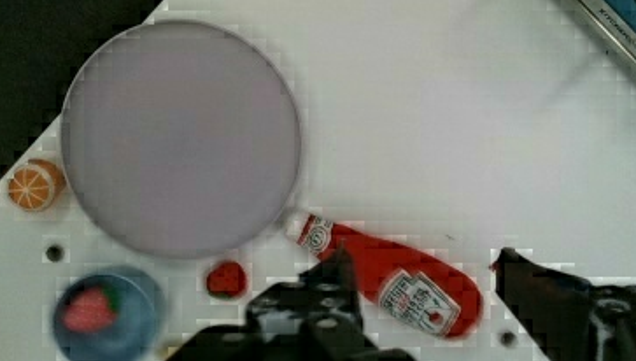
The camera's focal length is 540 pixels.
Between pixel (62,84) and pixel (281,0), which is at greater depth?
pixel (62,84)
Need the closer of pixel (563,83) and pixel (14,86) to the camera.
pixel (563,83)
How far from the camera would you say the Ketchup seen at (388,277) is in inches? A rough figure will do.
21 inches
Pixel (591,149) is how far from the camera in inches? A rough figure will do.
23 inches
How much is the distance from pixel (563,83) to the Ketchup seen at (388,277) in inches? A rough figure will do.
11 inches
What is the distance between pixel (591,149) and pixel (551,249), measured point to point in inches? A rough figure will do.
5 inches
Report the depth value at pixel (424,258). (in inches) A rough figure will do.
21 inches
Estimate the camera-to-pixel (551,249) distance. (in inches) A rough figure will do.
23 inches
